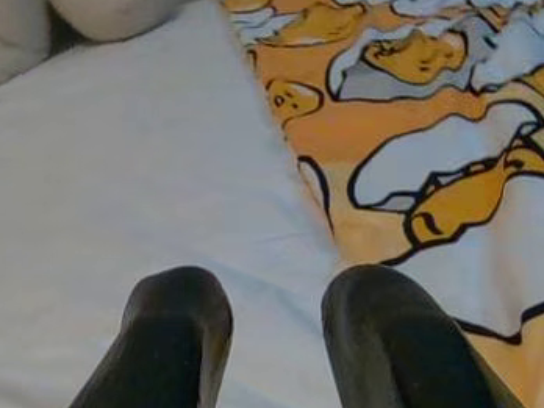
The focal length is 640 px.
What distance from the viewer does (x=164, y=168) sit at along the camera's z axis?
0.62 m

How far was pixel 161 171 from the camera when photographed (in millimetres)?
615

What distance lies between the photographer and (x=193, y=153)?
2.065 ft

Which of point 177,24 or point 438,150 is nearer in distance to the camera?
point 438,150

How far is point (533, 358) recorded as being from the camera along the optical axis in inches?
11.77

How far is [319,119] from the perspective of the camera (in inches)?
23.11

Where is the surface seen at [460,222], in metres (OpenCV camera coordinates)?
(0.119, 0.012, 0.412)

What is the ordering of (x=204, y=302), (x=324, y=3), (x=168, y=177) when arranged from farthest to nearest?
(x=324, y=3), (x=168, y=177), (x=204, y=302)

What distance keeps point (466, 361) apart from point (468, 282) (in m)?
0.32

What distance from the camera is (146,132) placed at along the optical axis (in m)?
0.71

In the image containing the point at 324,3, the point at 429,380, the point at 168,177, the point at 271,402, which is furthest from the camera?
the point at 324,3

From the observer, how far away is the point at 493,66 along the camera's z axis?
0.58m

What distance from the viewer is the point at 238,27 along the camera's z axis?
3.022 feet

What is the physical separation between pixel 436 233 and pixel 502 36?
0.31 m

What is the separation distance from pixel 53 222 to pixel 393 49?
0.39 metres

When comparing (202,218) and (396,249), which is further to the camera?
(202,218)

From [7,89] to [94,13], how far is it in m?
0.19

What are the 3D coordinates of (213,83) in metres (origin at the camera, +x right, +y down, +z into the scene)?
(-0.072, -0.146, 0.781)

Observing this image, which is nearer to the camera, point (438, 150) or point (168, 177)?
point (438, 150)

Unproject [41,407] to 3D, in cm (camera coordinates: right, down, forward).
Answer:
(-14.2, 12.6, 37.8)

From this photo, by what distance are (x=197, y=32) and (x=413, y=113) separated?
1.746 feet

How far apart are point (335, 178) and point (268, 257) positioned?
0.293ft

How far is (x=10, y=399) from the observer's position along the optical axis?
391 millimetres
